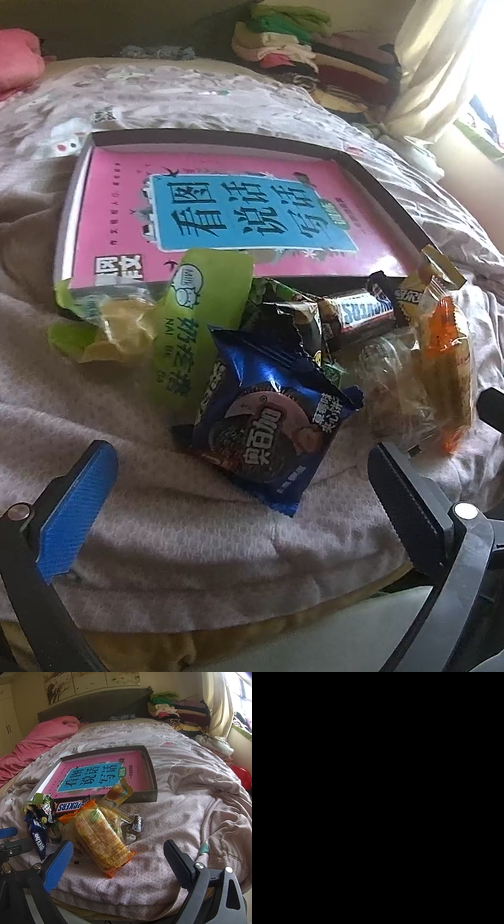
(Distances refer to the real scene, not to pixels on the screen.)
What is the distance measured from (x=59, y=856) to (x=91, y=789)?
19.9 cm

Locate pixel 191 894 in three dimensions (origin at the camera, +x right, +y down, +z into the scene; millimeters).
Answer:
(36, 49, 40)

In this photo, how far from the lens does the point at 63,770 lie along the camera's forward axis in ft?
1.159

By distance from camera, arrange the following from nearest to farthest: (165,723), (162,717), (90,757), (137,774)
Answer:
(137,774)
(90,757)
(165,723)
(162,717)

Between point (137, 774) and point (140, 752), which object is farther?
point (140, 752)

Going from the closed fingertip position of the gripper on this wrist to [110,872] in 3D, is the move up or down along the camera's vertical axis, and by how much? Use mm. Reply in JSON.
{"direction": "down", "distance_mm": 50}

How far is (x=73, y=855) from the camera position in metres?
0.143

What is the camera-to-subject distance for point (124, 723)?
0.908m

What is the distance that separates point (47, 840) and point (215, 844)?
0.952ft

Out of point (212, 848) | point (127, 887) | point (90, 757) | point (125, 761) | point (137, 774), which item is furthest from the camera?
point (90, 757)

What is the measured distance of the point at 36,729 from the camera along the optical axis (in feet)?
1.861

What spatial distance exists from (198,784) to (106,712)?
203.1cm

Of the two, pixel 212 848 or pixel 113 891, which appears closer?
pixel 113 891

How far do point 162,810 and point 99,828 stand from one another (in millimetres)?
116

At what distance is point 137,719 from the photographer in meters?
1.446

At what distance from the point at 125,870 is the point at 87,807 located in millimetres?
97

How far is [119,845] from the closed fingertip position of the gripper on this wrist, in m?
0.013

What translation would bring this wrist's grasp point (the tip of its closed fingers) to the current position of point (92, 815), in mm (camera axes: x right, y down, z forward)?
(-32, -26, 9)

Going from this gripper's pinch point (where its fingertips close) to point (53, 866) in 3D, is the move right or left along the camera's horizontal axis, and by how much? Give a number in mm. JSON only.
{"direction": "left", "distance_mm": 44}

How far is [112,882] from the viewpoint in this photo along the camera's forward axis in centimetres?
12.3

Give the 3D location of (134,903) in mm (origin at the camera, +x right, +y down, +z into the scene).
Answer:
(13, 133, 107)

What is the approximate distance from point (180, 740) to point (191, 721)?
4.337ft

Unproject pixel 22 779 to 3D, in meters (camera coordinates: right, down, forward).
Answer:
(-0.391, -0.082, 0.319)

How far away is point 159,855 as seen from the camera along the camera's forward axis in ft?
0.472

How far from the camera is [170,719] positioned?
126.0 cm

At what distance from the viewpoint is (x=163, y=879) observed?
0.390 feet
